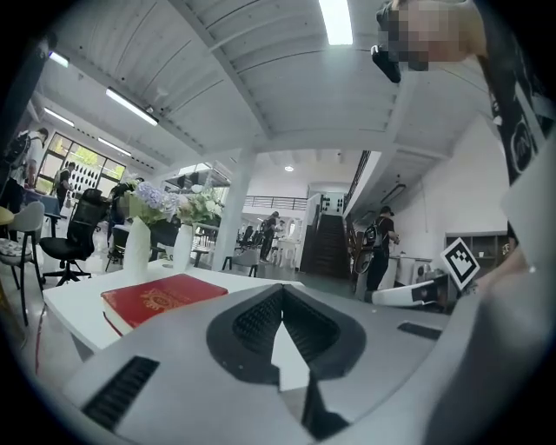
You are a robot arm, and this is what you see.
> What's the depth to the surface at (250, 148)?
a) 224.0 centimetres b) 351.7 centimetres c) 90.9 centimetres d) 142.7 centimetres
a)
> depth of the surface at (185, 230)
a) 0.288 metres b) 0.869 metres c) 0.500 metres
c)
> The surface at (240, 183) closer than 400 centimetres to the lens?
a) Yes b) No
a)
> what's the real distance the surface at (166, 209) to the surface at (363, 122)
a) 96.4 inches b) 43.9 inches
a)
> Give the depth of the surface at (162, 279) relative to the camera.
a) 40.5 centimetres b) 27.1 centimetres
b)
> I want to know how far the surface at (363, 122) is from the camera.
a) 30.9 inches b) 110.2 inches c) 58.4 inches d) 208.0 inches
c)
